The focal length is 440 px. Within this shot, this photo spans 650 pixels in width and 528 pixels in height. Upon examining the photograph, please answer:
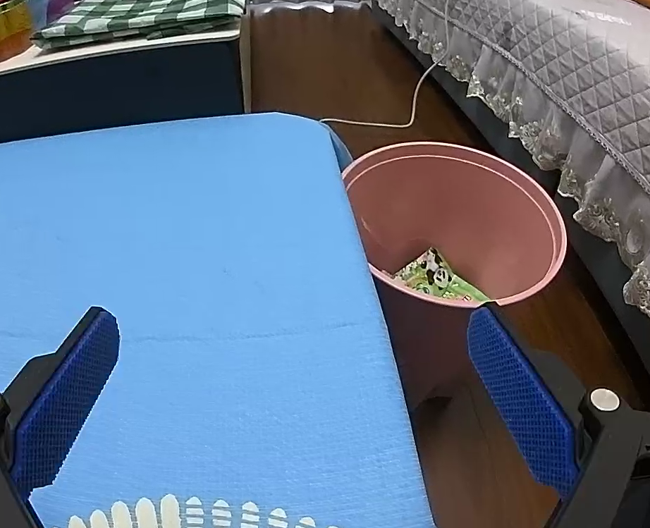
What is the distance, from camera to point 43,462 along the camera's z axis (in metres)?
0.066

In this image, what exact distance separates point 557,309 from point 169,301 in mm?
625

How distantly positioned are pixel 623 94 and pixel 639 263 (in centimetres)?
23.4

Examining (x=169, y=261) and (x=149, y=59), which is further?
(x=149, y=59)

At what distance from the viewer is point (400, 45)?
150.5cm

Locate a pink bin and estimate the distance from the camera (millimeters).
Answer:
[460, 225], 547 millimeters

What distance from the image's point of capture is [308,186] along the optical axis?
1.260 feet

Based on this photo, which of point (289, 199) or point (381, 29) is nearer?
point (289, 199)

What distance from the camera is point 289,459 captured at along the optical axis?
223 millimetres

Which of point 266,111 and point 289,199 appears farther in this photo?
point 266,111

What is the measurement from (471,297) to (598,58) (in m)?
0.402

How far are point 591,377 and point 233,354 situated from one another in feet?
1.880

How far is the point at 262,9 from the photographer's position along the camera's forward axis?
1.882 m

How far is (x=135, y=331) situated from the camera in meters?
0.274

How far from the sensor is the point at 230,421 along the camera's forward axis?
237 mm

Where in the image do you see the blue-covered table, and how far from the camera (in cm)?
[94,239], 32.9 cm

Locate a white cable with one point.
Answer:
(413, 112)

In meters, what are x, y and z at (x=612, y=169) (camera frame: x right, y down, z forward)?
(0.422, -0.117, 0.518)

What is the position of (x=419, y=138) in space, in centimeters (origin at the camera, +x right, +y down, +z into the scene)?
(23.4, -30.1, 101.3)

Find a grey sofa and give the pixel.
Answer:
(644,60)

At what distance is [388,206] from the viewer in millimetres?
527
